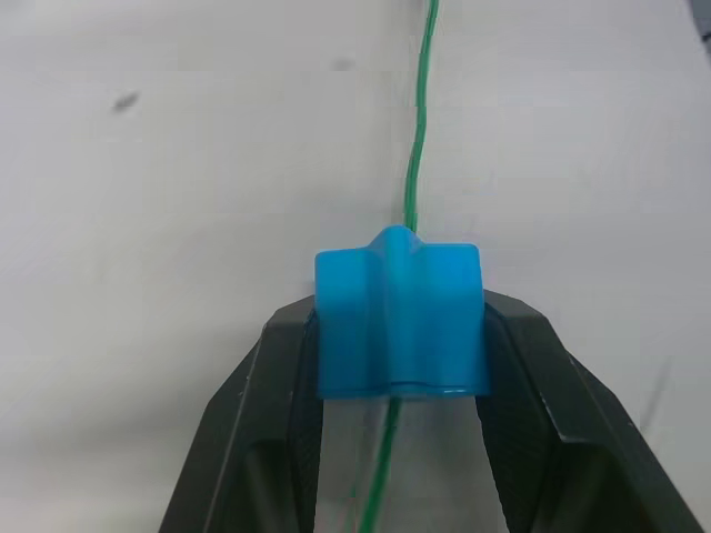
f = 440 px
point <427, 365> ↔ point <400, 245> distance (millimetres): 23
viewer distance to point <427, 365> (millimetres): 77
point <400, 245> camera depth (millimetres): 85
